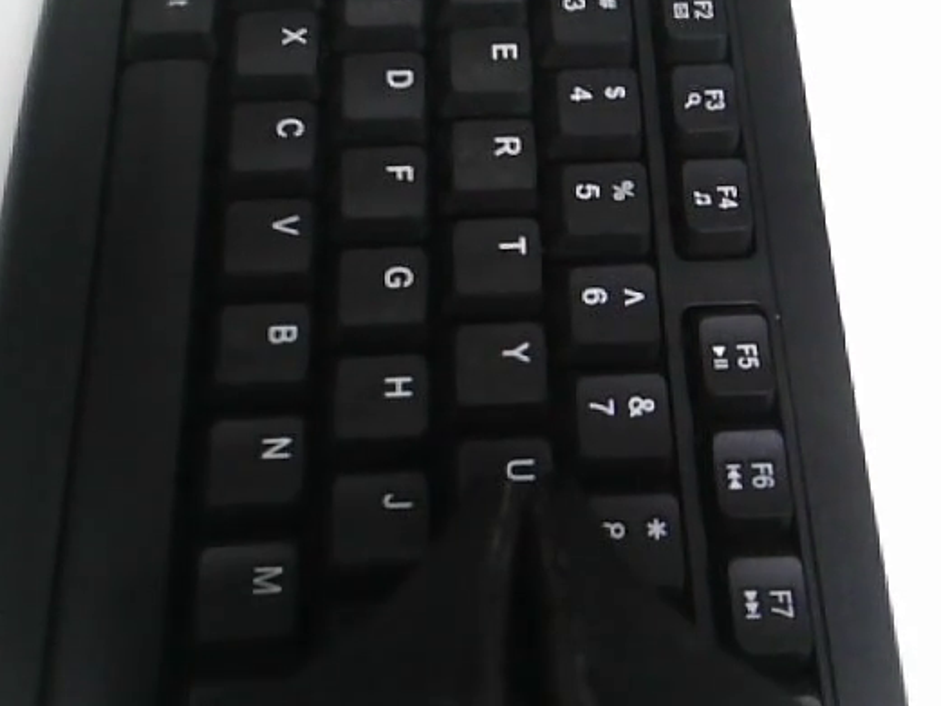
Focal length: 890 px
How far above or below the gripper's pointing line does the keyboard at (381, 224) sit in the in-hand camera?
a: 39 mm up b: 39 mm down
-> a
If the gripper were to line up with the keyboard, would it shift left or right?
a: right b: left
-> b
How far past the fingertips, in the pointing direction, is the keyboard?
a: 47 mm b: 25 mm c: 14 mm d: 7 mm
-> a
